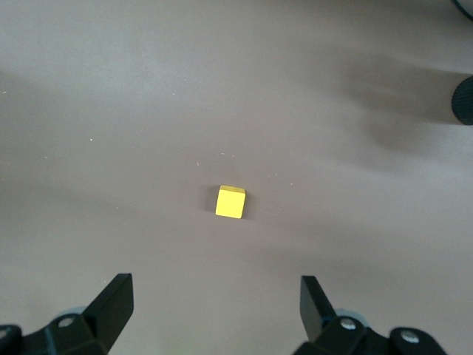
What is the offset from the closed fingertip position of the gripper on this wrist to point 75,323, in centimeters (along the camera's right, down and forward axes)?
(-4.9, -0.7, -6.0)

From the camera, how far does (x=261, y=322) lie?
2.068 ft

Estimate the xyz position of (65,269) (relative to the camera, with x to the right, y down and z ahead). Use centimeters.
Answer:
(-37.6, 19.8, 61.6)

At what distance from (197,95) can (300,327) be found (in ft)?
1.787

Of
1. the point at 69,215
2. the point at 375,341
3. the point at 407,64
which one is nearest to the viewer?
the point at 375,341

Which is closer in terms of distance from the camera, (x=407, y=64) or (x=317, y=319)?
(x=317, y=319)

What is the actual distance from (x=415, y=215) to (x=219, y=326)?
1.580 feet

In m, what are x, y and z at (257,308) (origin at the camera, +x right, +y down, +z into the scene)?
(0.041, 0.285, 0.625)

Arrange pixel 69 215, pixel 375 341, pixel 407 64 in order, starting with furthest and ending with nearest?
pixel 69 215 → pixel 407 64 → pixel 375 341

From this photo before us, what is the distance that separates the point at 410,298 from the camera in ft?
2.019

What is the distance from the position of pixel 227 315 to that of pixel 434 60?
665mm

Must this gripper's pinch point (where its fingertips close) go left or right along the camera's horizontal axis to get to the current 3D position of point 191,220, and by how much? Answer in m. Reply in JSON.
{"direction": "left", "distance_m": 0.086}

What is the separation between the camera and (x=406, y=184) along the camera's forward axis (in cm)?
57.5

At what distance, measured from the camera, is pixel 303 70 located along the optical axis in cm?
54.1

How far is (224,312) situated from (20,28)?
0.698 metres

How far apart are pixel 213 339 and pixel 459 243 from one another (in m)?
0.569

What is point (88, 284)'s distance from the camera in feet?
2.038

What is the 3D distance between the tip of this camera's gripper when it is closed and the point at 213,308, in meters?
0.517

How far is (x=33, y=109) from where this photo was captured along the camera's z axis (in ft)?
1.839

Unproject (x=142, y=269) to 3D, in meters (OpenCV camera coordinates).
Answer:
(-0.207, 0.194, 0.613)

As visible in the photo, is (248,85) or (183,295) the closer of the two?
(248,85)

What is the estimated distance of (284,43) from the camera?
1.752 ft

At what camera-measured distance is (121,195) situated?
0.587 m

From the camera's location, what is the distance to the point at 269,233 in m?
0.596

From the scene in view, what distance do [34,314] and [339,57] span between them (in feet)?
2.773

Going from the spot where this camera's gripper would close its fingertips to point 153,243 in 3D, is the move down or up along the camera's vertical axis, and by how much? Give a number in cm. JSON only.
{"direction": "down", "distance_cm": 7.8}

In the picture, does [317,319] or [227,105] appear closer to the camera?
[317,319]
